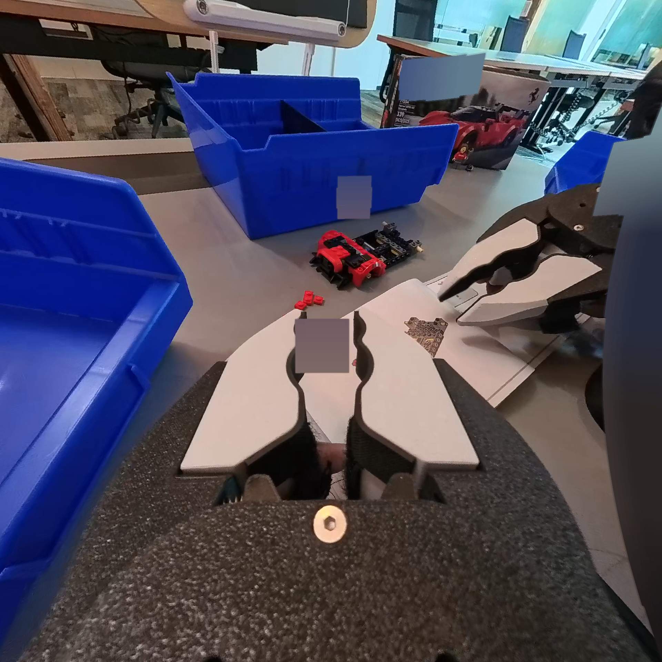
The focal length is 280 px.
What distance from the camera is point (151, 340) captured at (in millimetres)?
149

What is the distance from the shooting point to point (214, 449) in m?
0.067

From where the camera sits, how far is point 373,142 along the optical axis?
290 millimetres

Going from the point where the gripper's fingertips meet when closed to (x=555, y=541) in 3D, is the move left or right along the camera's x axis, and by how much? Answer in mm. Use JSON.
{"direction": "right", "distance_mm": 41}

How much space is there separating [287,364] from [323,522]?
5.0 cm

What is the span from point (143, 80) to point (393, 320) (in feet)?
8.223

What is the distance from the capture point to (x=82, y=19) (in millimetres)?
976

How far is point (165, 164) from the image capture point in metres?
0.403

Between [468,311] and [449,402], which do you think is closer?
[449,402]

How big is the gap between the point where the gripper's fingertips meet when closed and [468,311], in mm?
118

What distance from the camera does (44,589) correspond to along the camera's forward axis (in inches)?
4.76

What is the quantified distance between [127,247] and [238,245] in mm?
154

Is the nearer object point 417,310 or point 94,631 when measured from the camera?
point 94,631

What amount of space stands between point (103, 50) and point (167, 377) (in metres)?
1.627

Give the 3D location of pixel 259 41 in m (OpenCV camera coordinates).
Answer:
(-0.325, -1.308, 1.257)

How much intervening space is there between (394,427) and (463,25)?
612.5cm

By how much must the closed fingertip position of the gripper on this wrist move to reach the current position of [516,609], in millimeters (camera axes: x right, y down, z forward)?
(27, 49, -104)

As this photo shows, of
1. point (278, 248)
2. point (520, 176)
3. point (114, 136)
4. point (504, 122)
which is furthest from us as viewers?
point (114, 136)

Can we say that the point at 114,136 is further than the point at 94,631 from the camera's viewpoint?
Yes

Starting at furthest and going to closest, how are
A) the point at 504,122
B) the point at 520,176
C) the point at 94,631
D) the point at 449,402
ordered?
1. the point at 520,176
2. the point at 504,122
3. the point at 449,402
4. the point at 94,631

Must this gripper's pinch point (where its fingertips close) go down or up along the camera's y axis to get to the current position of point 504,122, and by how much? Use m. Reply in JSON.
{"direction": "up", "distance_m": 0.385}

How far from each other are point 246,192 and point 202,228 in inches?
3.28

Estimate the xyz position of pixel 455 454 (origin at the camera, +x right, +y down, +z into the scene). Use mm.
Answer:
(29, 29, 65)

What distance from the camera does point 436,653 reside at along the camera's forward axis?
0.121ft

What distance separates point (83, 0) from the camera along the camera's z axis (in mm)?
1097

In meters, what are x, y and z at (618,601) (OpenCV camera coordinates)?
(0.137, 0.129, 0.132)

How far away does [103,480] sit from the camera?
0.149 m
